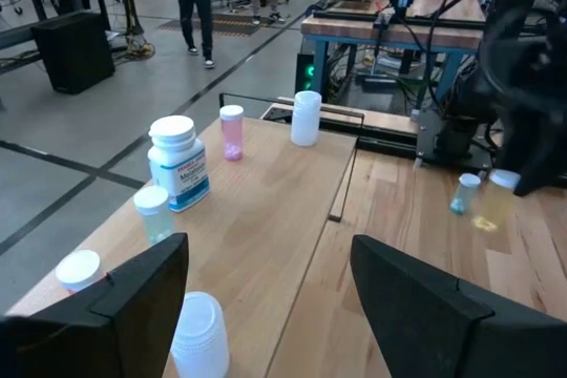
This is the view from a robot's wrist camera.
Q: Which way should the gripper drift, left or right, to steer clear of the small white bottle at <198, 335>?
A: right
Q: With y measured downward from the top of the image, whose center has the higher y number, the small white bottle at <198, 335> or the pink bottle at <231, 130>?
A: the small white bottle
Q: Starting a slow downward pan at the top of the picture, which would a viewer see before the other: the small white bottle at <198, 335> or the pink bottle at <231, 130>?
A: the pink bottle
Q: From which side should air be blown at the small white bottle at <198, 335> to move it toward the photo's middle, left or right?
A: left
